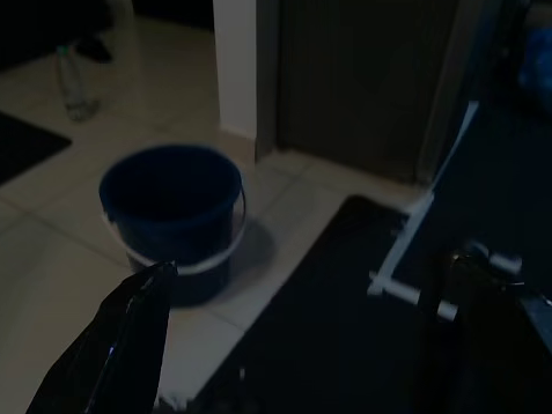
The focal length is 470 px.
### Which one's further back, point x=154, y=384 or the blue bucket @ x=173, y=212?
the blue bucket @ x=173, y=212

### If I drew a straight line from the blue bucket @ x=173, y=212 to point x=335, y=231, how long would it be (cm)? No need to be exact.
38 cm

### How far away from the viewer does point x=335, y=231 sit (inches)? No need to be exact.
43 in

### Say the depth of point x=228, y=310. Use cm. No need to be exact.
93 cm

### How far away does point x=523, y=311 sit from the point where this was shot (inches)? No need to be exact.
3 in

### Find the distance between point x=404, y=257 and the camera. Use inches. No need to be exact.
41 in

